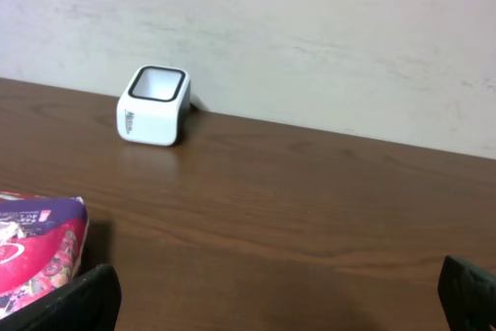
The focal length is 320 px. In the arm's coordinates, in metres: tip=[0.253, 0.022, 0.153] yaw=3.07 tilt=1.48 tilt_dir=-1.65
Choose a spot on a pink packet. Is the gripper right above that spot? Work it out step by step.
Pink packet: pixel (13, 255)
Where the gripper would land: below the image
Offset right in the image: about -0.163 m
Offset up in the image: about 0.089 m
Image right, in the arm's axes = (cos(yaw), sin(yaw)) = (cos(3.07), sin(3.07)) = (-0.997, 0.072)
Image up, in the arm's axes = (-sin(yaw), cos(yaw)) = (-0.072, -0.997)
Move = offset right * image right + offset up * image up = -0.163 * (-0.997, 0.072) + 0.089 * (-0.072, -0.997) = (0.156, -0.100) m
New position = tip + move = (0.253, 0.022) + (0.156, -0.100) = (0.409, -0.078) m
Distance to move = sqrt(0.156^2 + (-0.100)^2) = 0.185 m
Lined up (within 0.02 m)? 0.185 >= 0.02, so no
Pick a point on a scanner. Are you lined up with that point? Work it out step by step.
Scanner: pixel (154, 104)
Where the gripper would land: below the image
Offset right in the image: about -0.163 m
Offset up in the image: about 0.376 m
Image right, in the arm's axes = (cos(yaw), sin(yaw)) = (cos(3.07), sin(3.07)) = (-0.997, 0.072)
Image up, in the arm's axes = (-sin(yaw), cos(yaw)) = (-0.072, -0.997)
Move = offset right * image right + offset up * image up = -0.163 * (-0.997, 0.072) + 0.376 * (-0.072, -0.997) = (0.135, -0.387) m
New position = tip + move = (0.253, 0.022) + (0.135, -0.387) = (0.388, -0.365) m
Distance to move = sqrt(0.135^2 + (-0.387)^2) = 0.410 m
Lined up (within 0.02 m)? 0.410 >= 0.02, so no
